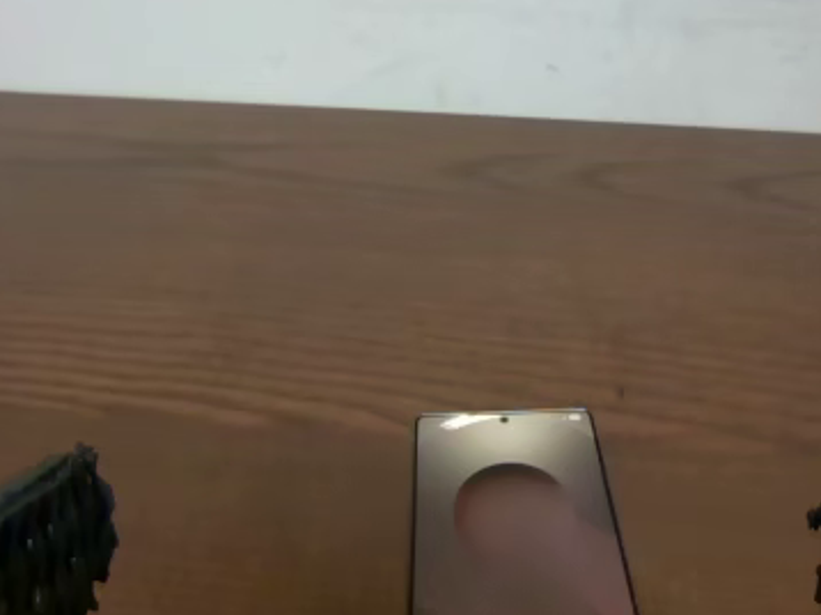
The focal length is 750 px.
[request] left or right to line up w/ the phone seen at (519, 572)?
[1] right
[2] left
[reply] 1
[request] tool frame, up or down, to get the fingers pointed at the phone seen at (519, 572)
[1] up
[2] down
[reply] 2
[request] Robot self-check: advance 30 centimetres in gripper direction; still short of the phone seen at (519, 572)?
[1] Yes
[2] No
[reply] 2
